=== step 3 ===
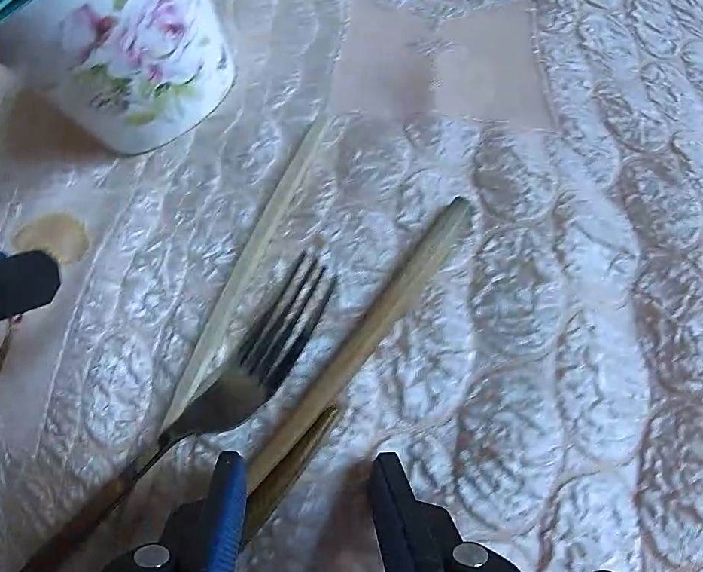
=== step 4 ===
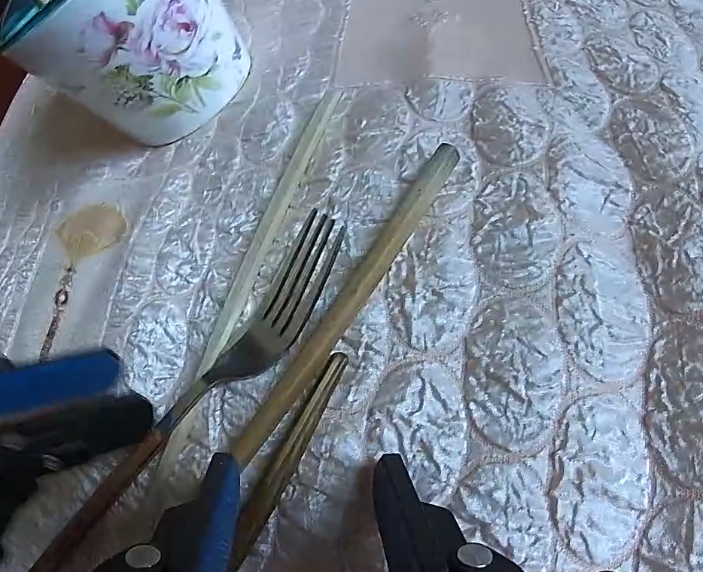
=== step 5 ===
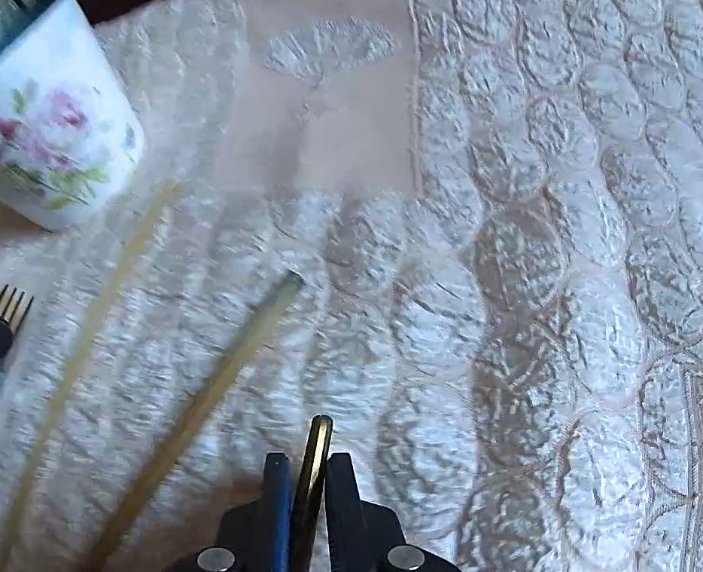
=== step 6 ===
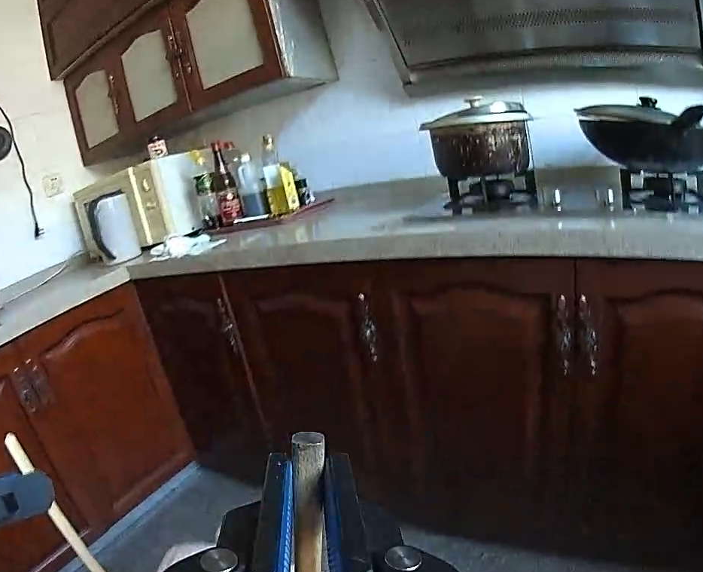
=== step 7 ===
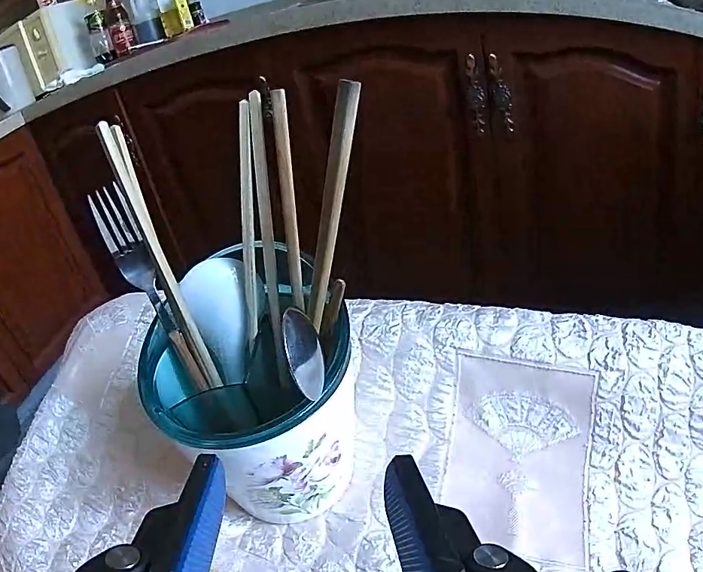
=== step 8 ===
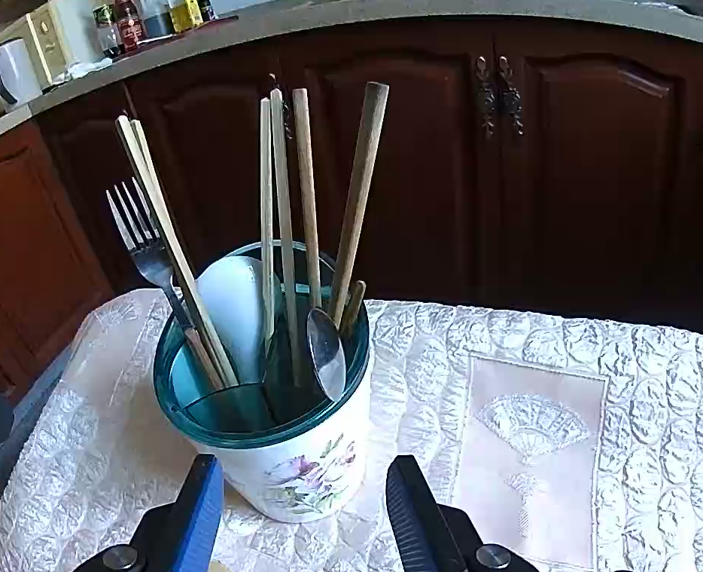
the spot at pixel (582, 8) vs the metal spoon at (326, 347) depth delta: 39 cm
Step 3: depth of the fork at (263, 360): 14 cm
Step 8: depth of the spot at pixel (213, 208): 109 cm
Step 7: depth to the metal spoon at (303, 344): 20 cm
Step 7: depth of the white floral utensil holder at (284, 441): 21 cm
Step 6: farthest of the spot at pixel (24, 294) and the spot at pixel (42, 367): The spot at pixel (24, 294)
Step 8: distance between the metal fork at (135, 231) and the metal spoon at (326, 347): 13 cm
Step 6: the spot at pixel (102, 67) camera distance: 144 cm
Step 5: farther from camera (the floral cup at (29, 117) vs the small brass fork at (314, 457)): The floral cup
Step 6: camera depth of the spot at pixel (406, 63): 120 cm
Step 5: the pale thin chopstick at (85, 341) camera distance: 18 cm
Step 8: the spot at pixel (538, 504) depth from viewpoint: 25 cm
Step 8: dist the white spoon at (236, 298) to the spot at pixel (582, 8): 72 cm
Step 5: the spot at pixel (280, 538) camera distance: 8 cm
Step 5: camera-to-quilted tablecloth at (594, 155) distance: 17 cm
